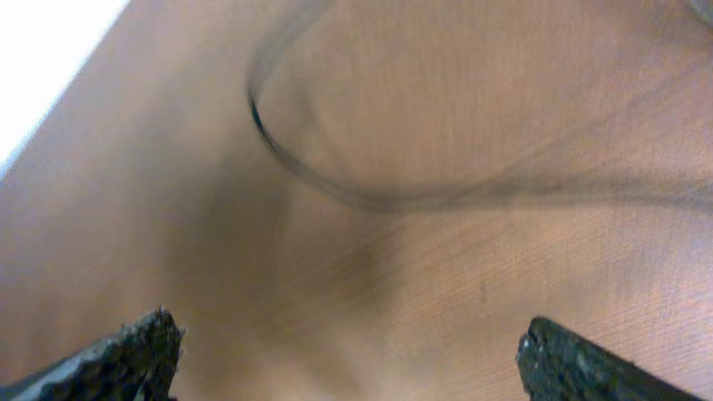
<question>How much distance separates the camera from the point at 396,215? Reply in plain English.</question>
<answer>The depth of the point at 396,215 is 22.3 centimetres.</answer>
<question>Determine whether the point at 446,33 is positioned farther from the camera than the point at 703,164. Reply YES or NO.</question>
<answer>YES.</answer>
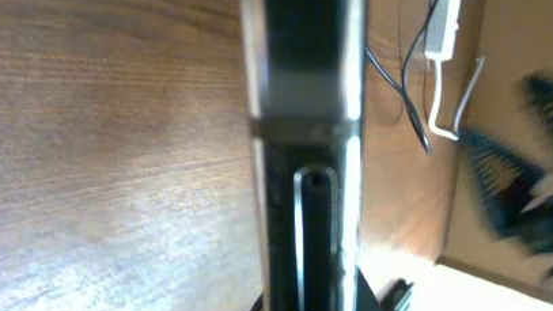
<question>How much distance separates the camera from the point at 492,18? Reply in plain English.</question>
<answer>The depth of the point at 492,18 is 84.7 centimetres.</answer>
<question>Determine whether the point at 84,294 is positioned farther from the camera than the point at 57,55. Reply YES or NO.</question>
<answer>YES.</answer>
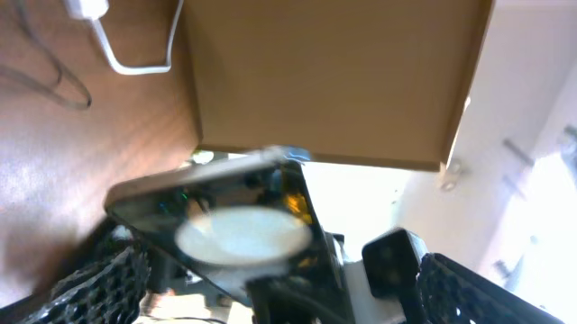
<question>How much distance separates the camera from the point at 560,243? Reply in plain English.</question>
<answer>The depth of the point at 560,243 is 221.8 centimetres.</answer>
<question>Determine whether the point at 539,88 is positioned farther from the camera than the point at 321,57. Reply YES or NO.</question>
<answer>YES.</answer>
